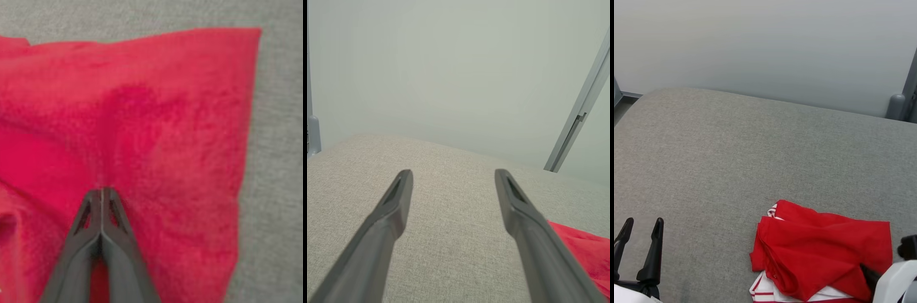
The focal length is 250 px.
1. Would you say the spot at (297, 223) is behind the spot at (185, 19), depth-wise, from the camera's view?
no
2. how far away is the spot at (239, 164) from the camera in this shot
4.1 inches
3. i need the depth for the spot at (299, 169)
4.1 inches
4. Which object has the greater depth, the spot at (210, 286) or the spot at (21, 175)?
the spot at (21, 175)
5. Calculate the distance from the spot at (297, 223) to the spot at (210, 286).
1.5 inches
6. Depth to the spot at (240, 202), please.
4.1 inches
